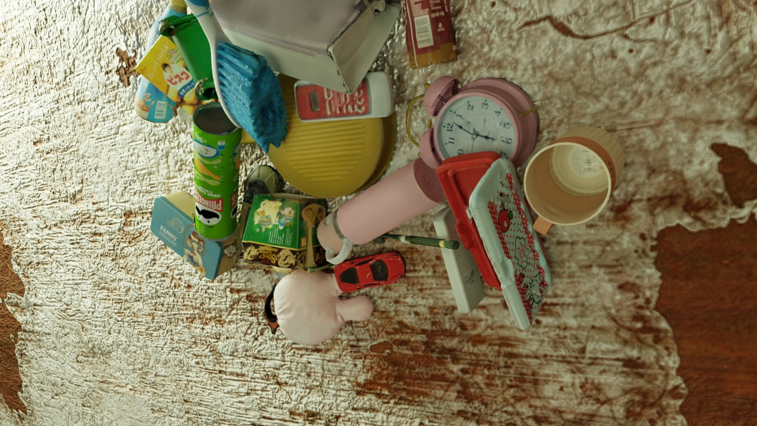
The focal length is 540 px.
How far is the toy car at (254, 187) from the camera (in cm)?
87.4
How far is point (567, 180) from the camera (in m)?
0.532
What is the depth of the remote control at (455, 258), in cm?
70.3
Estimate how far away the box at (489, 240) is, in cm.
61.1
